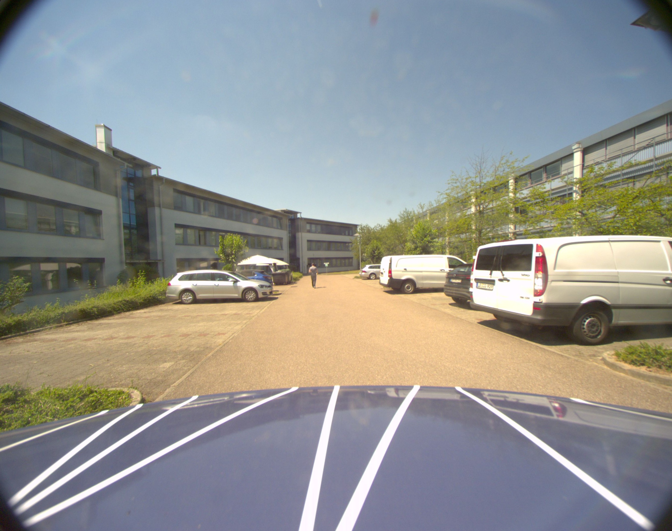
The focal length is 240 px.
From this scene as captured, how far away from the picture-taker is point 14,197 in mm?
11450

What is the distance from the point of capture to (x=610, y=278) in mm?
3987

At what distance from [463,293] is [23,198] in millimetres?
20496

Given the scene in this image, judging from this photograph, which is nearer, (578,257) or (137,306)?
(578,257)

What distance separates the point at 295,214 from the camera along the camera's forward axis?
41.6m

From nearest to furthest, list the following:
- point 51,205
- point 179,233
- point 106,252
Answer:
1. point 51,205
2. point 106,252
3. point 179,233

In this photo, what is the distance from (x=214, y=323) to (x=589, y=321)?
8.63 meters

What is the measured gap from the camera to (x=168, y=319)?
26.1ft

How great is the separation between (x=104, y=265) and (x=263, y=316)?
1554 cm

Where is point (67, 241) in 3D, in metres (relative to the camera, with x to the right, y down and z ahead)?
(-15.72, -1.56, 13.73)

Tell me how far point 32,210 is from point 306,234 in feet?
104

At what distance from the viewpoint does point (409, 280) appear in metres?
11.2

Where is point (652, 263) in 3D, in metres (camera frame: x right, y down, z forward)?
(5.53, -0.08, 4.14)

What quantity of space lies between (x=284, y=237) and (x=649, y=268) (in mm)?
36631

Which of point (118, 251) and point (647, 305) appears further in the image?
point (118, 251)

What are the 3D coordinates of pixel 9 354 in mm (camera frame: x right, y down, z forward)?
(-6699, 1761, 4825)

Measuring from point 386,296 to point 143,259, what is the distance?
824 inches

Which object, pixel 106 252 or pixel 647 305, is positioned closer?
pixel 647 305

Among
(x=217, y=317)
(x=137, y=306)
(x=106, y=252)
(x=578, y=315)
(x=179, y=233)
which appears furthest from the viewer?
(x=179, y=233)

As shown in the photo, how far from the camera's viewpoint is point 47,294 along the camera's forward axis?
1281 centimetres

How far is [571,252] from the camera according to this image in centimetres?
400

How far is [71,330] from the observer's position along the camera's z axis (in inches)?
262

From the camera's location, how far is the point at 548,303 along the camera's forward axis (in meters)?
3.84
